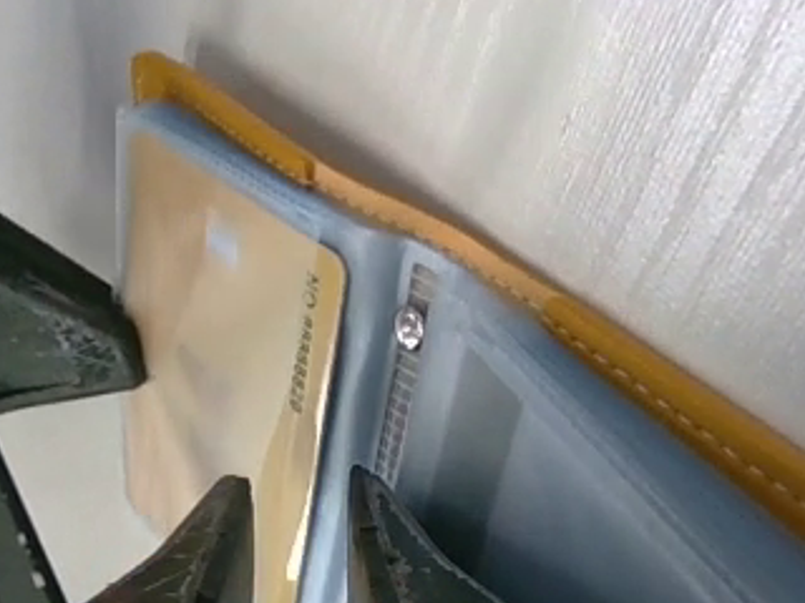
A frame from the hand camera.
Tell me whether the card holder at pixel column 755, row 569 is left or right of the gold card at pixel column 235, row 297 in the image.

right

In image coordinates, must the gold card at pixel column 235, row 297 move up or down to reach the card holder at pixel column 755, row 569?

down

Answer farther or closer: relative to the camera, which way must the gold card at pixel column 235, row 297 move to reach the card holder at pixel column 755, row 569?

closer

